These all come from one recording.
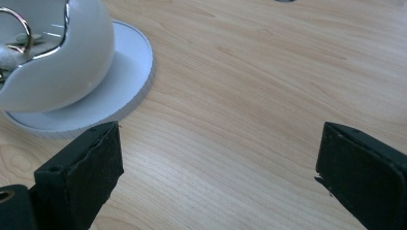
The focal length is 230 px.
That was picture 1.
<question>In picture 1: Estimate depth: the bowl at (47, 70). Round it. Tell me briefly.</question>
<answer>Approximately 15 cm.</answer>
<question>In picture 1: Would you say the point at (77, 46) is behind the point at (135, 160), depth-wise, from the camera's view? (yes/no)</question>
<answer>no</answer>
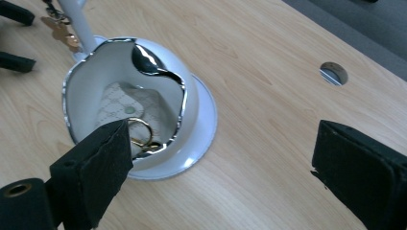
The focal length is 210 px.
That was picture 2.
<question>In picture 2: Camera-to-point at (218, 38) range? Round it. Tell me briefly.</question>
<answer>36 cm, roughly.</answer>
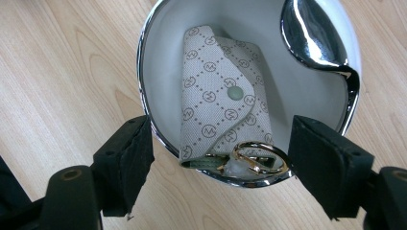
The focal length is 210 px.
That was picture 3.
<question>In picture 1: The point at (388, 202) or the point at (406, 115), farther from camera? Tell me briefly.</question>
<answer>The point at (406, 115) lies farther out.</answer>
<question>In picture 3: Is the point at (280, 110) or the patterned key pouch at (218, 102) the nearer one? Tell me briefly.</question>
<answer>Looks like the patterned key pouch at (218, 102).</answer>
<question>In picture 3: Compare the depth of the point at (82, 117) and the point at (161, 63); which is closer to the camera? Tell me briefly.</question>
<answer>It looks like the point at (161, 63) is nearer.</answer>
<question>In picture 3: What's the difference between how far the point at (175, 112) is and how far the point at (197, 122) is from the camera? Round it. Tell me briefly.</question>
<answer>Roughly 3 cm farther from the camera.</answer>
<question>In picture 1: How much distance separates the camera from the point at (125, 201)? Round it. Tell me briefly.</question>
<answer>It's about 18 cm away.</answer>
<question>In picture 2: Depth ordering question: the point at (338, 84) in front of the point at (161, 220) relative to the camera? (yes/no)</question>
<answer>no</answer>
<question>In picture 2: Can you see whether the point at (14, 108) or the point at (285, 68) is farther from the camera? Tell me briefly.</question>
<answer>The point at (285, 68).</answer>
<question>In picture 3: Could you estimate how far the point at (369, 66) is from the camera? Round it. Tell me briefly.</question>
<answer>That's 22 cm.</answer>
